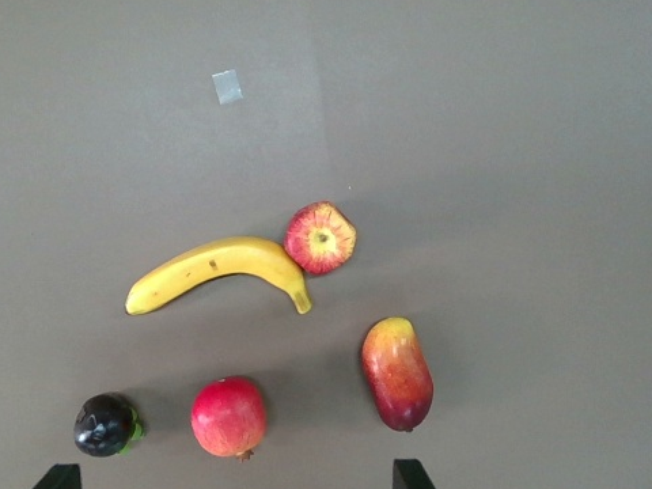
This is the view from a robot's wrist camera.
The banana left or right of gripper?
left

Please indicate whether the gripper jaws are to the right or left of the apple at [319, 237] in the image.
left

